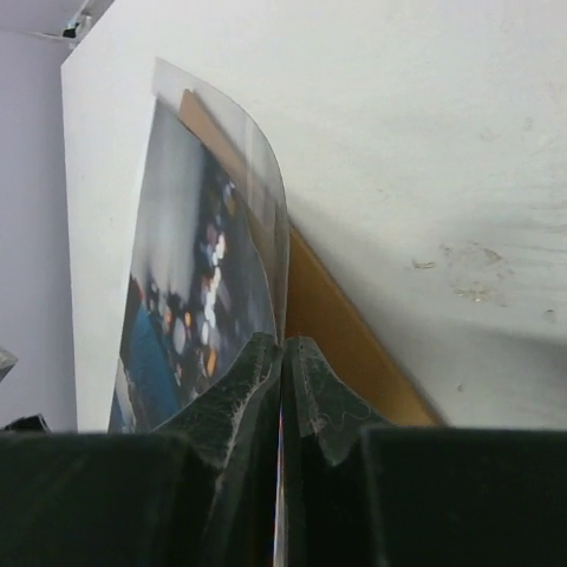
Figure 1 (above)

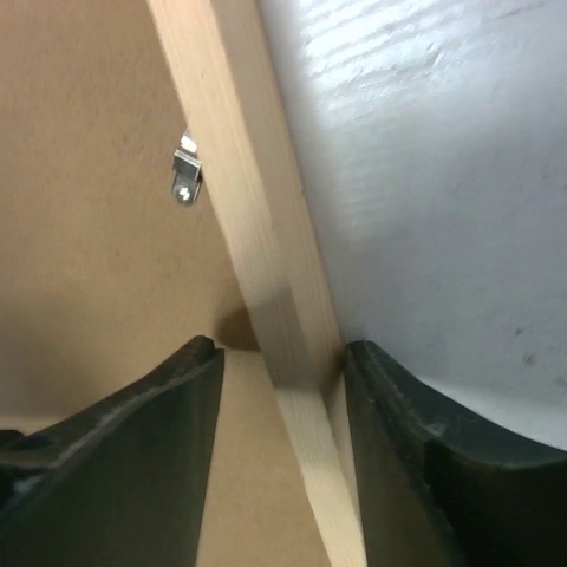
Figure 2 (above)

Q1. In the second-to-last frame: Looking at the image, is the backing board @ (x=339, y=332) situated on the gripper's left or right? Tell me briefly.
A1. To bring the tool in line with the backing board @ (x=339, y=332), nudge it right.

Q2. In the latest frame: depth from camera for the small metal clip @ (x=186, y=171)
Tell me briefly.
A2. Seen from the camera, the small metal clip @ (x=186, y=171) lies at a depth of 5.3 inches.

